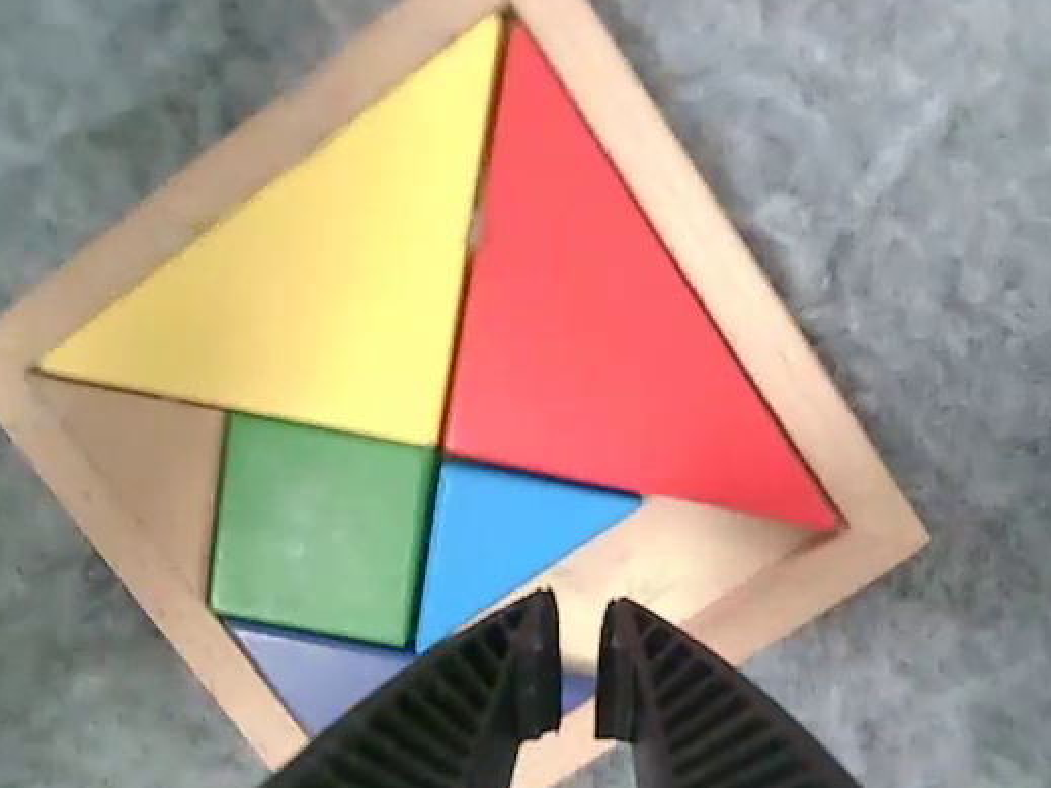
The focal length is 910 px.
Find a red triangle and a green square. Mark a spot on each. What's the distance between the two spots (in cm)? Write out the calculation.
Red triangle: at (590, 337), depth ≈ 15.2 cm
Green square: at (320, 527), depth ≈ 15.8 cm
Gap in the image plane ≈ 5.7 cm
Depth gap = 15.8 - 15.2 = 0.6 cm
Distance = √(gap in the image plane² + depth gap²) = √(5.7² + 0.6²) = 5.7 cm
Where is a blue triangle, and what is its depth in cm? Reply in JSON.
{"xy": [509, 549], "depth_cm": 15.9}
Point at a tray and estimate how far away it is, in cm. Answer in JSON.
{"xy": [699, 258], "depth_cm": 15.0}
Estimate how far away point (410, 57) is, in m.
0.146
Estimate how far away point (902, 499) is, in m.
0.156
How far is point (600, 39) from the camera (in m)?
0.145
